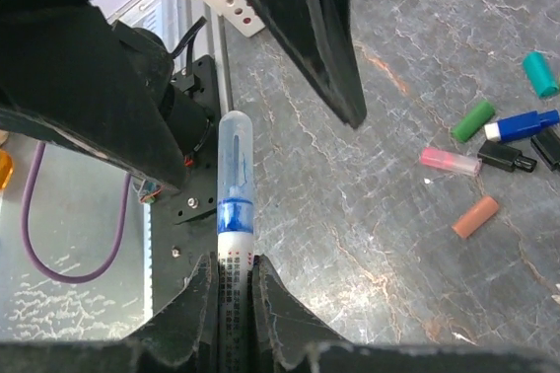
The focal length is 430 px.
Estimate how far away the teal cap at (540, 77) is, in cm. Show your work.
Actual span ≈ 3.3 cm
Endpoints: (529, 53), (550, 96)
Span in the image = √((550 − 529)² + (96 − 53)²) = 48 px
Depth = focal length × actual span ÷ span in the image = 430 × 3.3 ÷ 48 = 29.6 cm
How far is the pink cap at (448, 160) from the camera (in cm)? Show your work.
Actual span ≈ 3.9 cm
Endpoints: (421, 154), (479, 168)
Span in the image = √((479 − 421)² + (168 − 154)²) = 60 px
Depth = focal length × actual span ÷ span in the image = 430 × 3.9 ÷ 60 = 27.9 cm
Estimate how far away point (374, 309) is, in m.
0.31
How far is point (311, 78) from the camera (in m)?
0.12
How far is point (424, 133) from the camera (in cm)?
32.6
